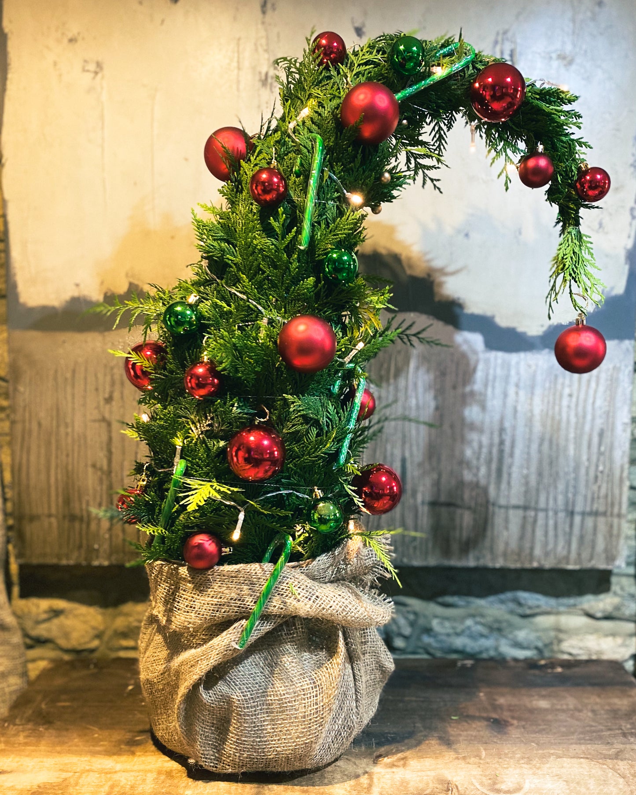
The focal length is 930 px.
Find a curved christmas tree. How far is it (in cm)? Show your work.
Position in the image: (309, 299)
Endpoints: (161, 557), (462, 42)
Size in pixels = sqrt((462 - 161)^2 + (557 - 42)^2) = 597 px
Real size: about 63.3 cm
Distance = focal length * real size / size in pixels = 930 * 63.3 / 597 = 98.6 cm
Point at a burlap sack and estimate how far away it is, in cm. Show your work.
Position in the image: (277, 664)
Endpoints: (144, 693), (389, 617)
Size in pixels = sqrt((389 - 144)^2 + (693 - 617)^2) = 257 px
Real size: about 27.1 cm
Distance = focal length * real size / size in pixels = 930 * 27.1 / 257 = 98.1 cm
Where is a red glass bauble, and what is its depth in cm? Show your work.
Position in the image: (371, 111)
Endpoints: (355, 86), (386, 138)
Size in pixels = sqrt((386 - 355)^2 + (138 - 86)^2) = 61 px
Real size: about 6.1 cm
Distance = focal length * real size / size in pixels = 930 * 6.1 / 61 = 93.0 cm
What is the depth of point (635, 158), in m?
1.232
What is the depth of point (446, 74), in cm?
98.1
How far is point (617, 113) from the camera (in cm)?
122.3
